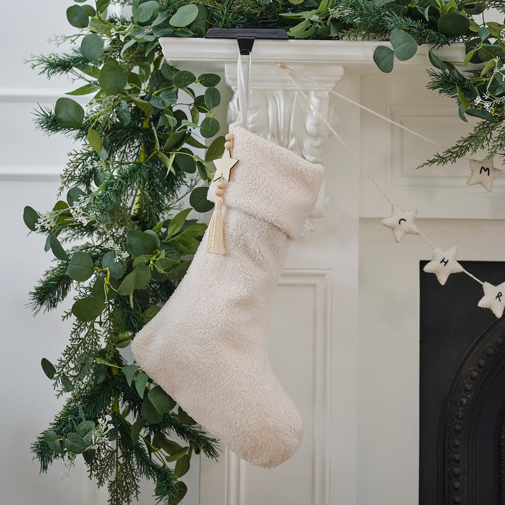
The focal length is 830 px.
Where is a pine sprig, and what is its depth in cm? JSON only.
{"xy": [473, 144], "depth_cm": 129.9}
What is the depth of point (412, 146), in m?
1.369
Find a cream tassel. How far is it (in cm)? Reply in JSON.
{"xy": [217, 213], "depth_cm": 111.4}
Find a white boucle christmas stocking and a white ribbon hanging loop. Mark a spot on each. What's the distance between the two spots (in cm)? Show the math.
White boucle christmas stocking: pixel (237, 306), depth: about 111.3 cm
White ribbon hanging loop: pixel (243, 88), depth: about 116.8 cm
Difference across the image: about 30.2 cm
Depth difference = 116.8 - 111.3 = 5.5 cm
Distance = sqrt(difference across the image^2 + depth difference^2) = sqrt(30.2^2 + 5.5^2) = 30.7 cm
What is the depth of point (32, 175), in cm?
144.0
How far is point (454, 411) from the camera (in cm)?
141.5
